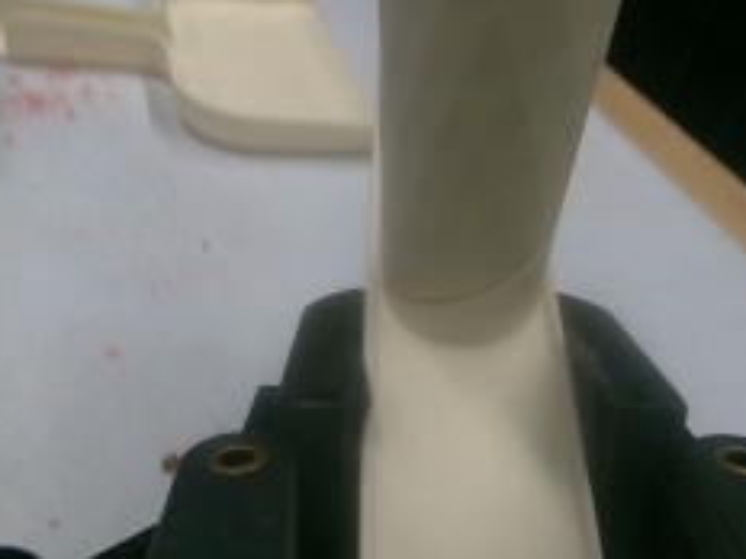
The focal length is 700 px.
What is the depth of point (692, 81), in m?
1.390
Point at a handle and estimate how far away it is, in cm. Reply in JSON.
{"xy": [36, 30], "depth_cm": 31.8}
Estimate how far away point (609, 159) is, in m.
0.410
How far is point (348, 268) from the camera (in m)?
0.279
